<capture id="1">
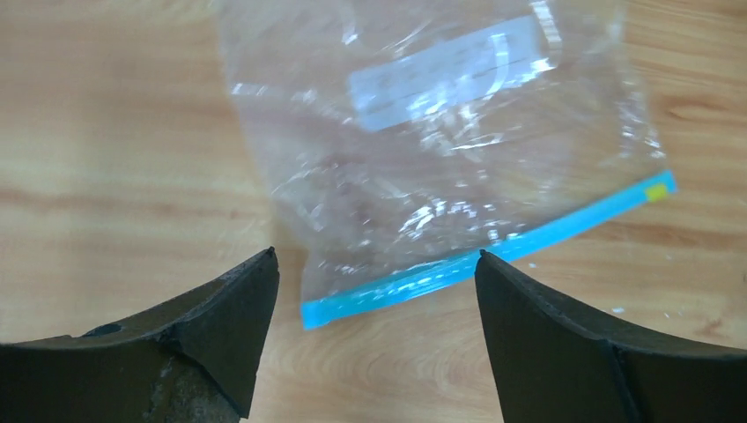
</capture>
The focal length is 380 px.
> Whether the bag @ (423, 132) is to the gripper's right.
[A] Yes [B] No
A
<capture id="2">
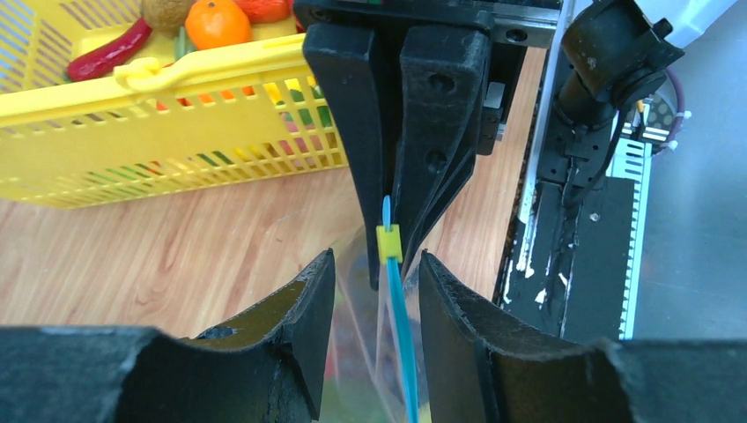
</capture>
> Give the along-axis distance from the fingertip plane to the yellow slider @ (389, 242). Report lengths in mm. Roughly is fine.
7 mm
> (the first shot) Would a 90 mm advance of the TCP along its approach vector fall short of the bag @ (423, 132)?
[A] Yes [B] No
A
